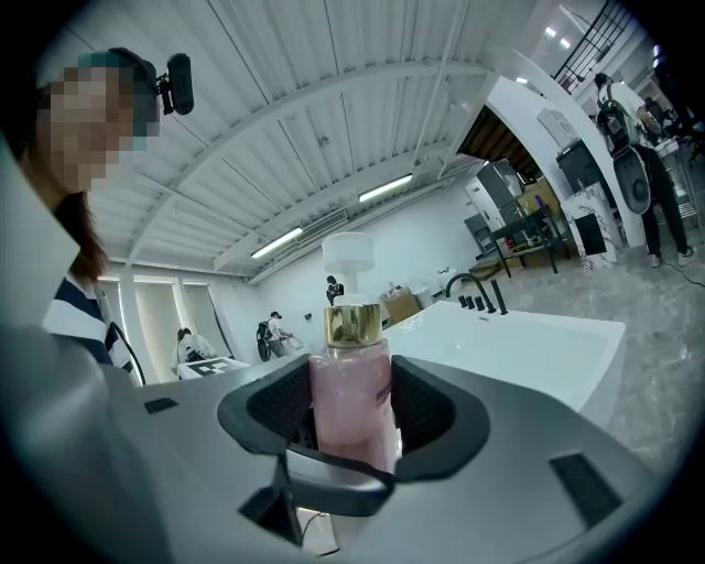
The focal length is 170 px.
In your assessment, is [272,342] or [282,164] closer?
[282,164]

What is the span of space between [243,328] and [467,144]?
20.276 feet

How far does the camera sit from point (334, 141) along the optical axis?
180.6 centimetres

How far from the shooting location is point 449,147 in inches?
96.38

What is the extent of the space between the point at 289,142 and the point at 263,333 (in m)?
3.102

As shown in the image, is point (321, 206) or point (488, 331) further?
point (321, 206)

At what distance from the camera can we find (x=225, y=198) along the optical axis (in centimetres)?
176.5

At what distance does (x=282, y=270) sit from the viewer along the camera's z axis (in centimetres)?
424.5

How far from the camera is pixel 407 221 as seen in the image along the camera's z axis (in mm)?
4014

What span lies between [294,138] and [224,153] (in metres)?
0.792

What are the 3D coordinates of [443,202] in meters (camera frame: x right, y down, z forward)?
(2.470, -2.004, 3.961)

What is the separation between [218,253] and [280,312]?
2119 millimetres

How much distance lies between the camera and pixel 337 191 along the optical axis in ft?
8.579

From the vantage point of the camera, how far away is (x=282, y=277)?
13.881 ft

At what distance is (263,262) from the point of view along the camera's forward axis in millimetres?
4128

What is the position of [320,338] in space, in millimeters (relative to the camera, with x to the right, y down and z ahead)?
(-808, 1579, 4005)

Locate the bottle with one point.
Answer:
[353,386]
